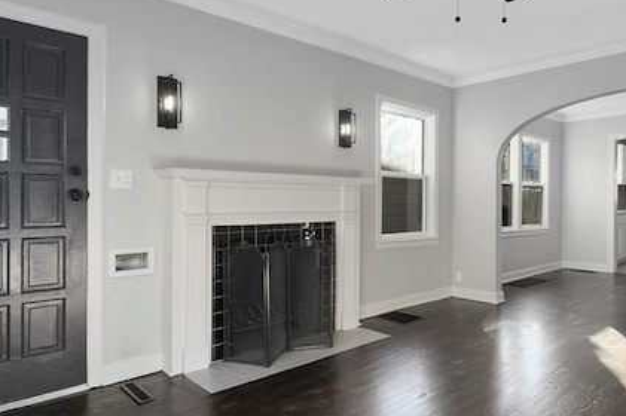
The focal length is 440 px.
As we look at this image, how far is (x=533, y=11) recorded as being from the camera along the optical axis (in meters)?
3.42

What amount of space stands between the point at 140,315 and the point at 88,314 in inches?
12.5

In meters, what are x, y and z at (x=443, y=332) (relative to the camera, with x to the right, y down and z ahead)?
(1.22, 1.15, 3.98)

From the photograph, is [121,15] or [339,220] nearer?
[121,15]

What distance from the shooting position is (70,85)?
3.00 metres

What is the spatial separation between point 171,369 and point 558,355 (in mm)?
2882

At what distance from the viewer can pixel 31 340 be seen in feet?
9.47

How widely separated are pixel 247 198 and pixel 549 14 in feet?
9.41

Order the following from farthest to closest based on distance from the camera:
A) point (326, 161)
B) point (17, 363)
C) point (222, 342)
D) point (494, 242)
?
point (494, 242) > point (326, 161) > point (222, 342) > point (17, 363)

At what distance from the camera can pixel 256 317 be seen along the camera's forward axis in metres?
3.50

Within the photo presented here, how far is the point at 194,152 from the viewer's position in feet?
11.3

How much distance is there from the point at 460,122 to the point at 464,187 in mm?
829

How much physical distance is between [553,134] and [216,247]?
6.53 m

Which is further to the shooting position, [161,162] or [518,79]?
[518,79]

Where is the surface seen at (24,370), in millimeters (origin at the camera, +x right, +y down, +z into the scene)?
(-1689, 968, 2857)

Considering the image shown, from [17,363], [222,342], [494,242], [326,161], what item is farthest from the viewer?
[494,242]

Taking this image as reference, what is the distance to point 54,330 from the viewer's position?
295cm

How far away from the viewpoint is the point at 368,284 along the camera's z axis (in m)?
4.56

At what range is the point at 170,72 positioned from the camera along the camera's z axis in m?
3.34

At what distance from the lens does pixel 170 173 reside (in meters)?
3.16

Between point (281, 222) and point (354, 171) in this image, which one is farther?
point (354, 171)

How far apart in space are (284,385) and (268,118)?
6.97ft

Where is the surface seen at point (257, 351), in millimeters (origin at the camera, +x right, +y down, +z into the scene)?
(-404, 1096, 3454)
